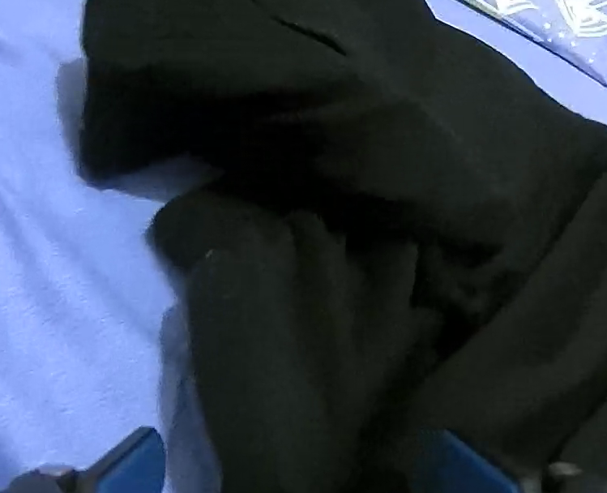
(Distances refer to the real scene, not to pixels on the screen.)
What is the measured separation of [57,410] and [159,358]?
0.039 m

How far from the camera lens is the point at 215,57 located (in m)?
0.215

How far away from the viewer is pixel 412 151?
0.708ft

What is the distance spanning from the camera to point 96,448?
6.53 inches

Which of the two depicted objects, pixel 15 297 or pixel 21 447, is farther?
pixel 15 297

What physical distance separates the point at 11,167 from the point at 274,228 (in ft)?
0.367

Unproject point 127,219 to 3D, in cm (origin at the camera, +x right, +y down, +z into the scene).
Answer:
(-6.9, -1.1, 23.0)

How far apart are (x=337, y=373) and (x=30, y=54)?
220 mm

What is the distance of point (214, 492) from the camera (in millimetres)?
171

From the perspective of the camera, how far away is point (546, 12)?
1.675 ft

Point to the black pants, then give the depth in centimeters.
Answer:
(374, 163), 21.5 centimeters

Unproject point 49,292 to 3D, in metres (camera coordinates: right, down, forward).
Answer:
(-0.088, 0.015, 0.197)

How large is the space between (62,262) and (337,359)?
0.104m

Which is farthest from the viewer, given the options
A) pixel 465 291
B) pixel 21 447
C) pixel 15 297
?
pixel 465 291

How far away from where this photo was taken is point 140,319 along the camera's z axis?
8.03 inches

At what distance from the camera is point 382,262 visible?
218 millimetres

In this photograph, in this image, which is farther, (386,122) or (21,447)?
(386,122)

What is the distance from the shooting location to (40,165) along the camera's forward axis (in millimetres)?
232
